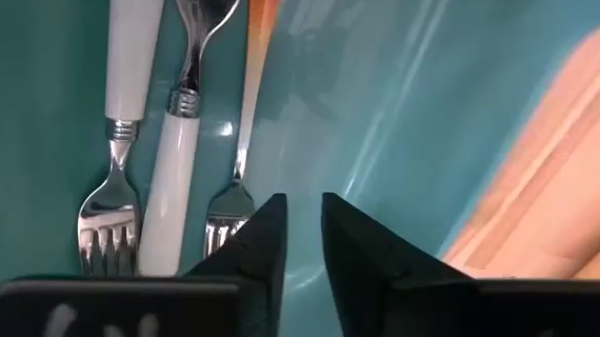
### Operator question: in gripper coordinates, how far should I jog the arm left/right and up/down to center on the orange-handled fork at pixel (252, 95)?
2.0 centimetres left, 3.0 centimetres up

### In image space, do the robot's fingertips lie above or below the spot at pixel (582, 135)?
below

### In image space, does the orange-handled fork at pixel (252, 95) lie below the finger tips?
no

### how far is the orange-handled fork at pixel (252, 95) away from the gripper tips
5.1 centimetres

